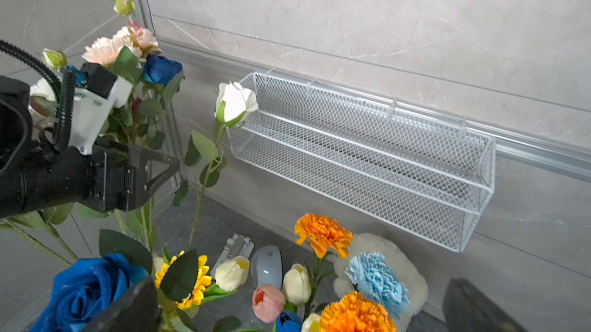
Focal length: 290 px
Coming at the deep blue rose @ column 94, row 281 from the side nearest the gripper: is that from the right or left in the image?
right
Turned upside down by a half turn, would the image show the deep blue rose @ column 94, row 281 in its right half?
yes
